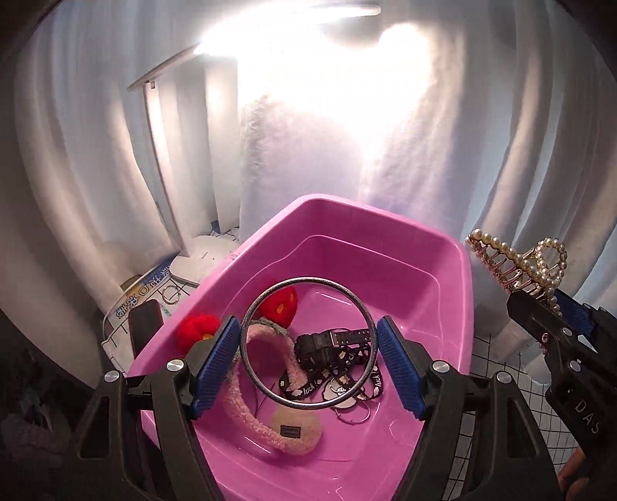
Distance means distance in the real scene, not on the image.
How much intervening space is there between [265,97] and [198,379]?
30.6 centimetres

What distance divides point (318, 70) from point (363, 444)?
50.5 centimetres

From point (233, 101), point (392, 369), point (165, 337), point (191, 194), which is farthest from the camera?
point (191, 194)

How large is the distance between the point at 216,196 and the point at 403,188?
391mm

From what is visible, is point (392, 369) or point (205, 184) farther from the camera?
point (205, 184)

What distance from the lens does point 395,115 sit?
0.231 m

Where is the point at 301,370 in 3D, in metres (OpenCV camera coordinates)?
(-0.010, 0.158, 0.302)

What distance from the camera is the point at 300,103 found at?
0.273 metres

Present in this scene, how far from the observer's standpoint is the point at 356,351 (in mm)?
328

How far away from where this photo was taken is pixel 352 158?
0.357m

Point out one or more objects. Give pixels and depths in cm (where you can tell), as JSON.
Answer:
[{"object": "small ring", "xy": [172, 295]}, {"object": "silver bangle", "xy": [270, 391]}, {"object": "printed pack", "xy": [135, 297], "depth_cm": 40.7}, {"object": "pink tub", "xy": [444, 270], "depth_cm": 28.2}, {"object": "black watch", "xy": [324, 341], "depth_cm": 29.9}, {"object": "black printed strap", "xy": [309, 382], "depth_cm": 29.6}]

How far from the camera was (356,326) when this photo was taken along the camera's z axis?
38.4cm

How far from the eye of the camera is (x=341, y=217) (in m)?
0.337

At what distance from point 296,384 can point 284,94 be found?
38.8 centimetres

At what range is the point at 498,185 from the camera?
205 mm

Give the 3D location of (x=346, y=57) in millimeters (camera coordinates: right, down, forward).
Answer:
(49, -259, 223)

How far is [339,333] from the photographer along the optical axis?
0.310m

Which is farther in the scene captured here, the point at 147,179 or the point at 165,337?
the point at 147,179
